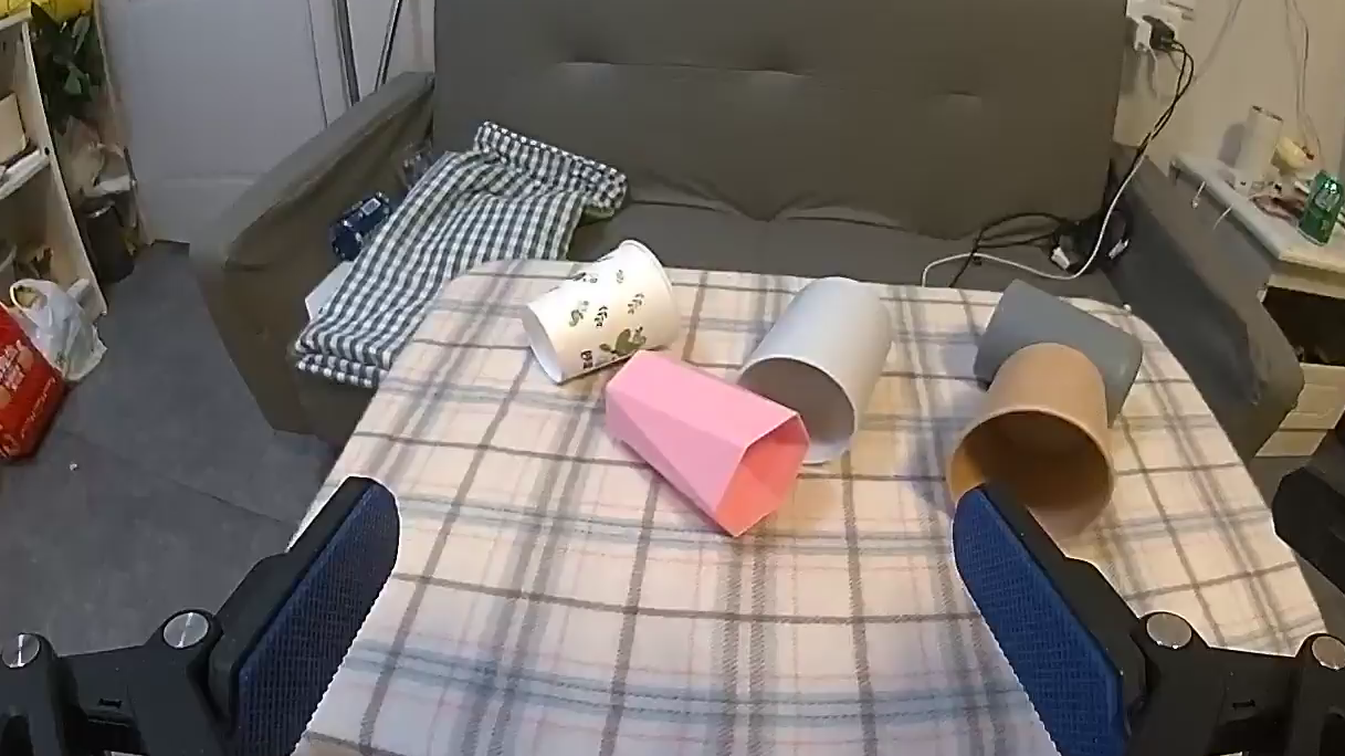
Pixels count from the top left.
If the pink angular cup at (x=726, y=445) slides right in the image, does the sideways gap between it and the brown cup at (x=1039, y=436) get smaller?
Yes.
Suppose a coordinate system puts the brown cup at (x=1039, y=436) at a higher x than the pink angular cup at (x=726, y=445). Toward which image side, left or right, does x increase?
Right.
